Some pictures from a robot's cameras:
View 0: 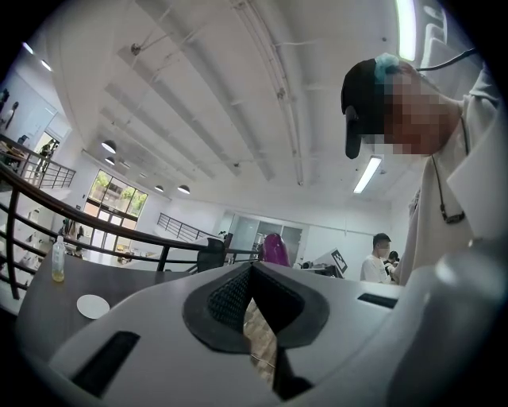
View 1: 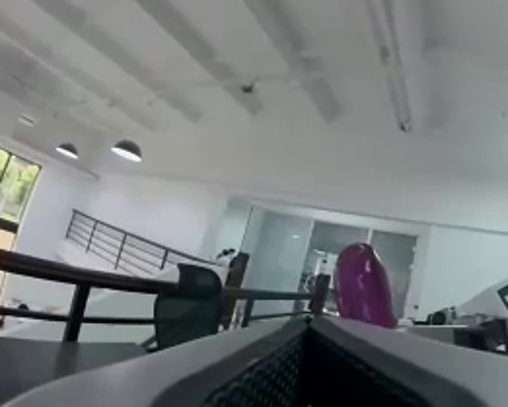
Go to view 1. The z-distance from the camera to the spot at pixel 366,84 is 337cm.
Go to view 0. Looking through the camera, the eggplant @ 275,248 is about 21cm away.
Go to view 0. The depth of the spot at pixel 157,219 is 675cm.
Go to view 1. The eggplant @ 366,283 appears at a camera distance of 21cm.
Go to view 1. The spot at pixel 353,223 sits 531cm from the camera.
